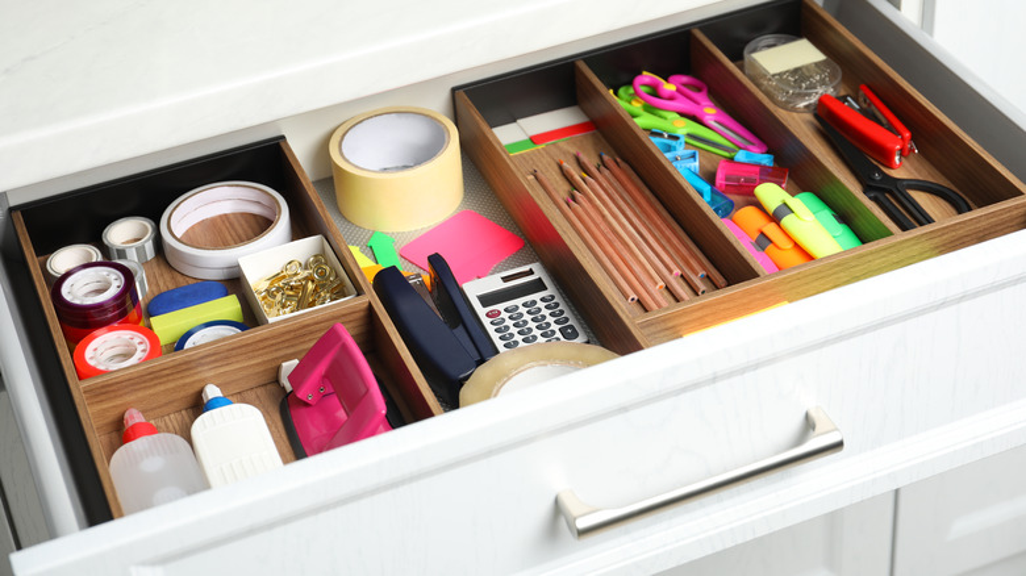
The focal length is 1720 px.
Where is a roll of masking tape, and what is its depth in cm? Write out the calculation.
Position in the image: (529, 368)
Edge pixels: (459, 391), (614, 353)
Apparent size = √((614 − 459)² + (391 − 353)²) = 160 px
Actual size ≈ 10.6 cm
Distance = focal length × actual size ÷ apparent size = 1720 × 10.6 ÷ 160 = 114.0 cm
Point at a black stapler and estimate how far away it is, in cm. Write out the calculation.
Position in the image: (434, 329)
Edge pixels: (393, 266), (466, 379)
Apparent size = √((466 − 393)² + (379 − 266)²) = 135 px
Actual size ≈ 9.1 cm
Distance = focal length × actual size ÷ apparent size = 1720 × 9.1 ÷ 135 = 115.9 cm
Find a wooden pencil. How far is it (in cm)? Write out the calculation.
Position in the image: (657, 218)
Edge pixels: (603, 154), (704, 291)
Apparent size = √((704 − 603)² + (291 − 154)²) = 170 px
Actual size ≈ 12.4 cm
Distance = focal length × actual size ÷ apparent size = 1720 × 12.4 ÷ 170 = 125.5 cm
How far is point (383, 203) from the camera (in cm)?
127.4
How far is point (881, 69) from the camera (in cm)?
130.6
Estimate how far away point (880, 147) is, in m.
1.282
